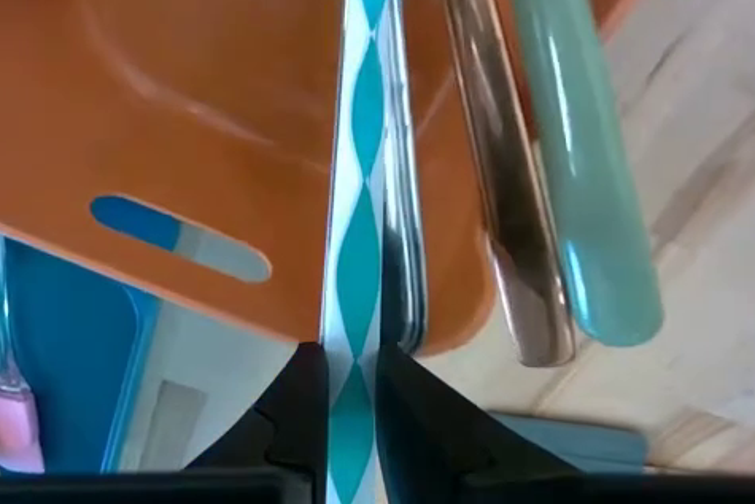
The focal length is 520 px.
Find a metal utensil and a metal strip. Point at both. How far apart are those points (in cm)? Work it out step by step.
Metal utensil: pixel (506, 194), depth ≈ 12.2 cm
Metal strip: pixel (402, 224), depth ≈ 10.3 cm
Difference across the image ≈ 3.0 cm
Depth difference = 12.2 − 10.3 = 1.9 cm
Distance = √(difference across the image² + depth difference²) = √(3.0² + 1.9²) = 3.6 cm
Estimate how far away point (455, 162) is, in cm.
14.3
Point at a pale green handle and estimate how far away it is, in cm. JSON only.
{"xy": [585, 194], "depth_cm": 11.2}
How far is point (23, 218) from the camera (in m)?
0.11
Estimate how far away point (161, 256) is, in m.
0.12
